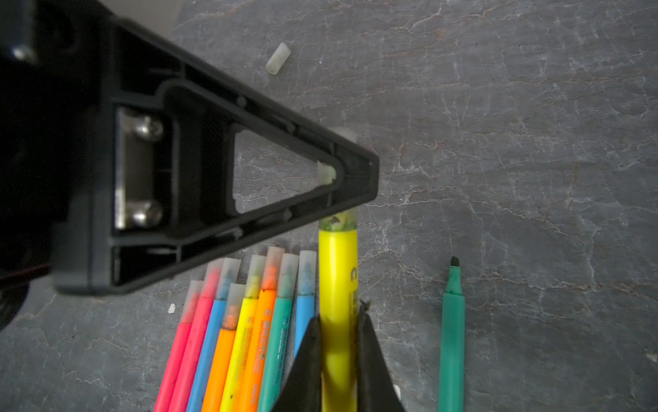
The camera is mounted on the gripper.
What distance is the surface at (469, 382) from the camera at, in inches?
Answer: Approx. 6.5 inches
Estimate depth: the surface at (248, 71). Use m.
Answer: Approx. 0.317 metres
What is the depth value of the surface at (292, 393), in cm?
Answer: Approx. 6.5 centimetres
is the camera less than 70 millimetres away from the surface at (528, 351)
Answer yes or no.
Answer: No
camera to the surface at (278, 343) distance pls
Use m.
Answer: Approx. 0.196 metres
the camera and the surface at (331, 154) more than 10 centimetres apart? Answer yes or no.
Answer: No
